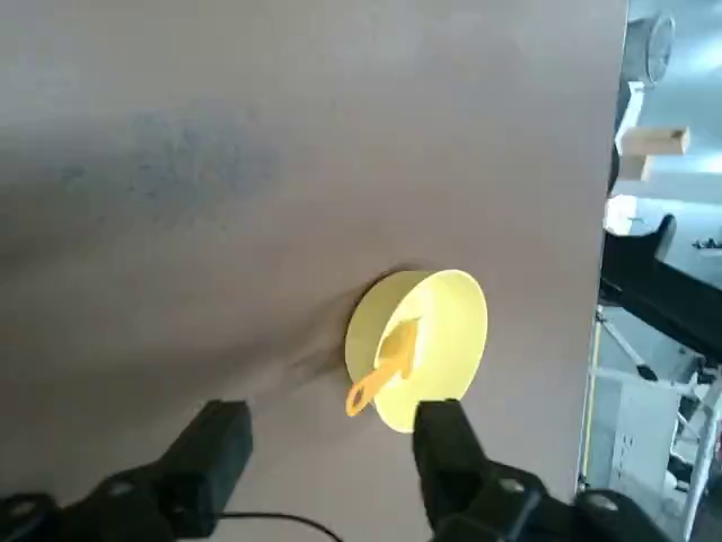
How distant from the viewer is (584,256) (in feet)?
1.77

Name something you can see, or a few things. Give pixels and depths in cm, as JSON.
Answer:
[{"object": "brush", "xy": [381, 367], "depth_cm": 27.2}]

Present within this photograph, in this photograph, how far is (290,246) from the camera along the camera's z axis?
0.26 m

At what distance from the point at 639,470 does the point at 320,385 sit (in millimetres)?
2622

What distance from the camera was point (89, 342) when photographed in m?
0.20

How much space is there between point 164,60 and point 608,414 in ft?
9.18

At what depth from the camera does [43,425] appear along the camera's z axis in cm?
19.5

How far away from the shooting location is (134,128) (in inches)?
7.60

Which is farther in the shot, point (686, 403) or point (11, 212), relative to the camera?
point (686, 403)

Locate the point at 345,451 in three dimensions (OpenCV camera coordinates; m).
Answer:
(-0.014, 0.134, 0.333)

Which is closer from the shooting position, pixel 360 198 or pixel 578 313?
pixel 360 198

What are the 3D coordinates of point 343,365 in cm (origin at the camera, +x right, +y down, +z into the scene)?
(-1.5, 6.3, 31.0)

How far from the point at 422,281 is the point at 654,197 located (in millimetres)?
1999

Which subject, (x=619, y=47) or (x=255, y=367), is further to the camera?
(x=619, y=47)

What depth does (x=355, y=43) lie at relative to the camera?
25.8 cm

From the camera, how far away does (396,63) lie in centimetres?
28.1

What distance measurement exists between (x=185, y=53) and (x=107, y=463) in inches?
8.01

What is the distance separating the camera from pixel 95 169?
187 millimetres
